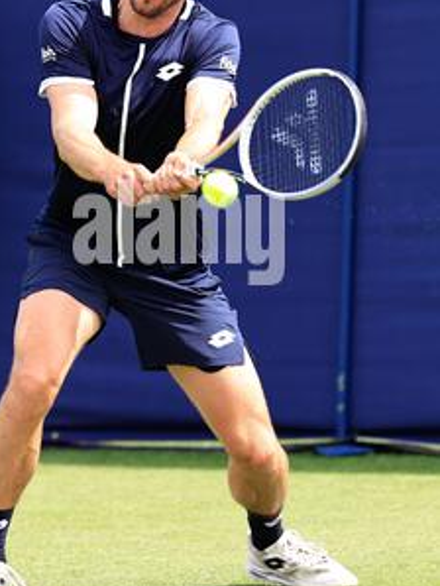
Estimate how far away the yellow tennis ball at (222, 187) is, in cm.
1221.1
